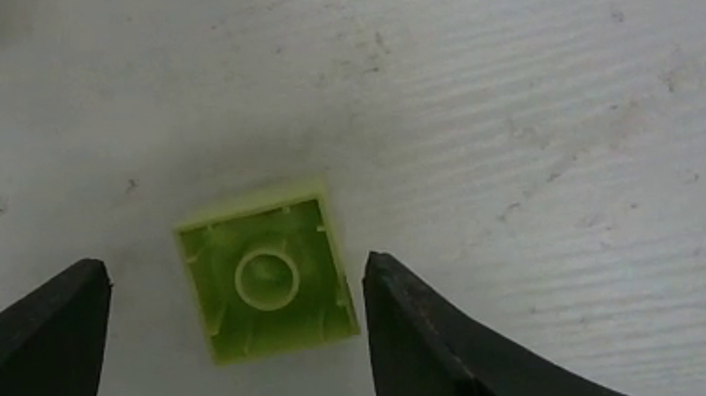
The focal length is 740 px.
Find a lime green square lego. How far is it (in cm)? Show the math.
Location: (260, 254)
Edges: (194, 292), (338, 255)
Span in pixels = √((338 - 194)² + (292 - 255)²) = 149 px
Real span ≈ 3.1 cm
Distance = focal length · real span / span in pixels = 740 · 3.1 / 149 = 15.4 cm
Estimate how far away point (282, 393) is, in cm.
17.8
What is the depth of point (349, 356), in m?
0.17
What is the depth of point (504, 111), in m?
0.16
